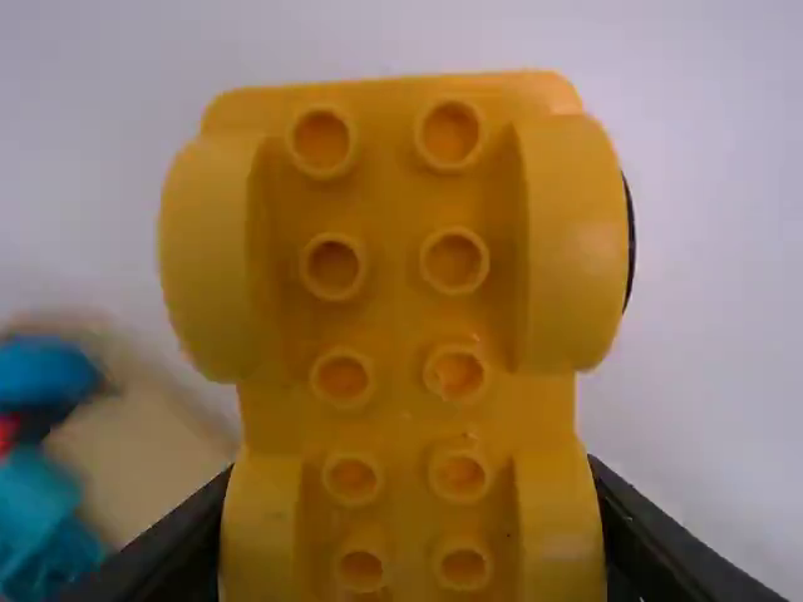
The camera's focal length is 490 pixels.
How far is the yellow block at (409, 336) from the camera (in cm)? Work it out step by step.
Actual size ≈ 5.7 cm
Opposite edges: (178, 336), (614, 336)
Size in the image = 614 − 178 = 436 px
Distance = focal length × actual size / size in the image = 490 × 5.7 / 436 = 6.4 cm
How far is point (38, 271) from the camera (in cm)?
20.3
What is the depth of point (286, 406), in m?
0.07
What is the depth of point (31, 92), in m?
0.19
